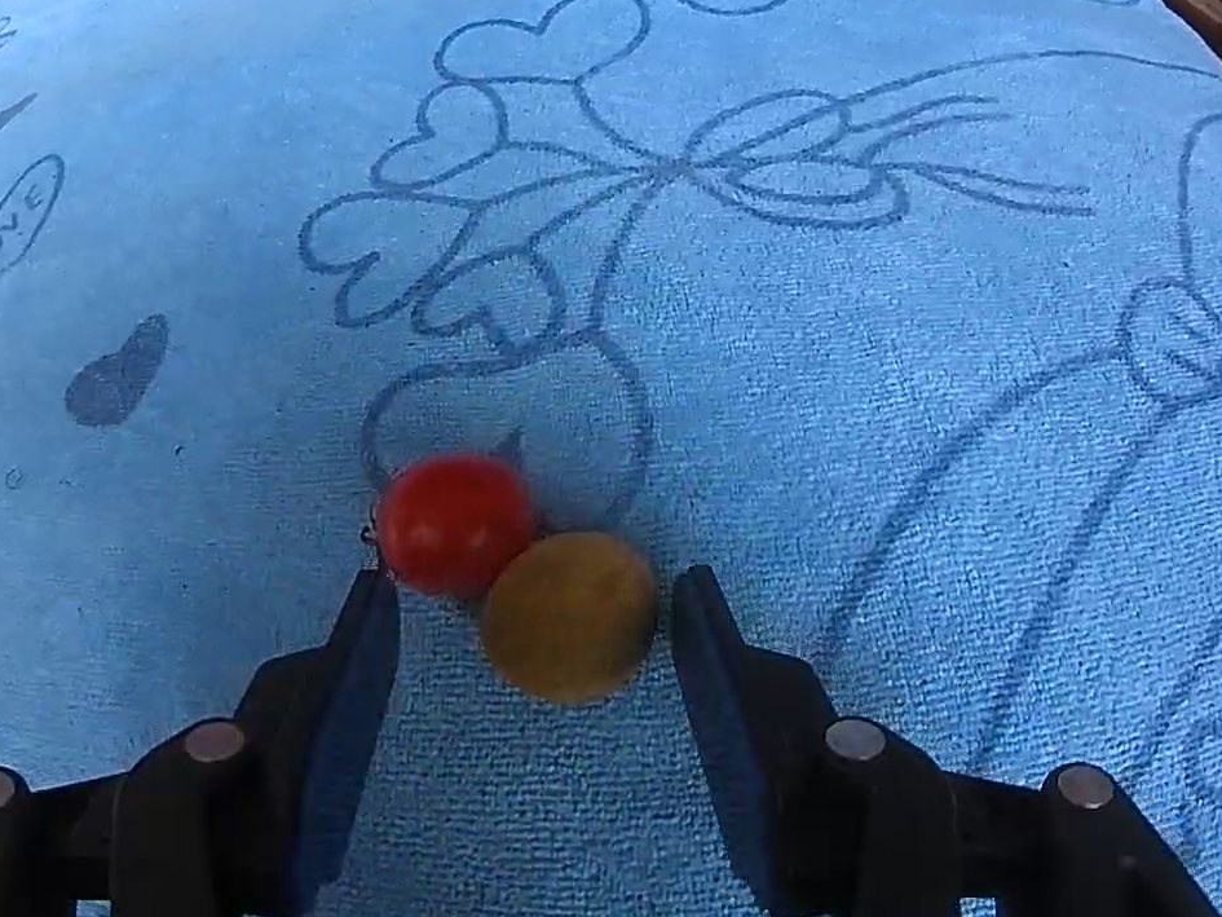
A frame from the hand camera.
can see the yellow-brown fruit ... YES
blue cloth position in the image ... x=803, y=335
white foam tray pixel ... Not in frame
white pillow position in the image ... Not visible
red tomato position in the image ... x=458, y=525
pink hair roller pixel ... Can't see any pink hair roller
